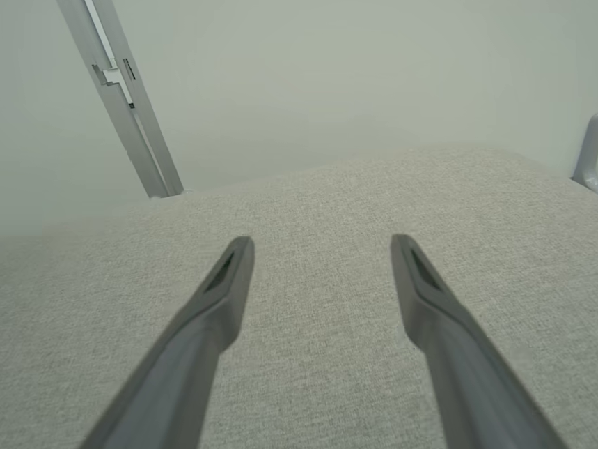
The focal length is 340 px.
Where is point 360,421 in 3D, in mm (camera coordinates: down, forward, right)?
(96, 168, 30)

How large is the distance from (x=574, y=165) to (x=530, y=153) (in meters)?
0.136

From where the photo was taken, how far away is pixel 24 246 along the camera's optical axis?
0.366 meters

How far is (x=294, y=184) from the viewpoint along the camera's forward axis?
1.263ft

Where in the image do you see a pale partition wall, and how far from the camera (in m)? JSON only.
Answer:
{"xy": [351, 60], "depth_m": 0.618}

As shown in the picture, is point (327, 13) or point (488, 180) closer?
point (488, 180)

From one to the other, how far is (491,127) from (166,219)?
680mm

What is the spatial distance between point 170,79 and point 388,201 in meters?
0.485

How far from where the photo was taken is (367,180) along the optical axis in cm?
36.9

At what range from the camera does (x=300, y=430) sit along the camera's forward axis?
6.64 inches

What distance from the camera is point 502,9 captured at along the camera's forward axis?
591mm

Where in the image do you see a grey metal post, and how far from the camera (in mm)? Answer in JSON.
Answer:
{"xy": [120, 94], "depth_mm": 616}

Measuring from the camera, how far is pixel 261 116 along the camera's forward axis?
659 mm

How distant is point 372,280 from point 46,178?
2.343 ft

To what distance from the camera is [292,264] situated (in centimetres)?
26.7

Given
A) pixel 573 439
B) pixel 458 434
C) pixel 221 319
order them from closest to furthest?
pixel 458 434
pixel 221 319
pixel 573 439

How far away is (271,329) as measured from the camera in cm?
21.9

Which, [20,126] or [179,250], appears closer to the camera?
[179,250]

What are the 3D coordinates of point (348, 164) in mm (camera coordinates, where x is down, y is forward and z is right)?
(-73, 419, 61)
